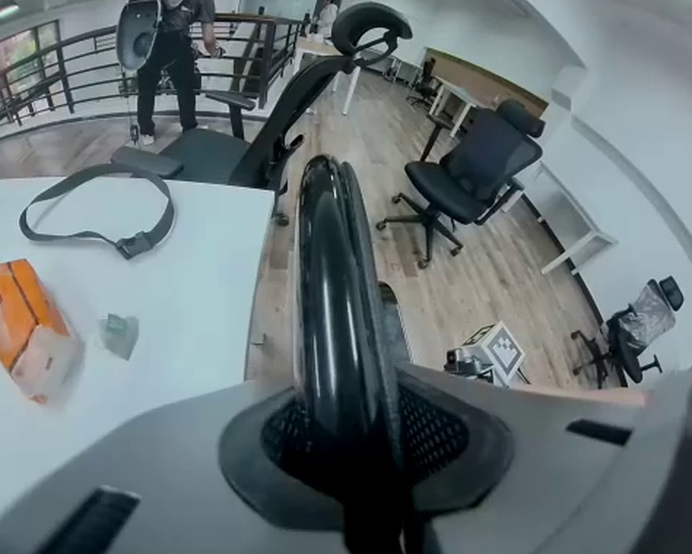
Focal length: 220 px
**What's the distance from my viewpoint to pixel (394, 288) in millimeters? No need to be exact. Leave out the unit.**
1265

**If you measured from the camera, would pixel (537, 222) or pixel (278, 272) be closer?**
pixel (278, 272)

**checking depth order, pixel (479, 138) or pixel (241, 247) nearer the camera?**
pixel (241, 247)

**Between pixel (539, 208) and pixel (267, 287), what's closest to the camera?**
pixel (267, 287)

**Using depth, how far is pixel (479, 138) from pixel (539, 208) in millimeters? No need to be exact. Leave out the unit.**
2284

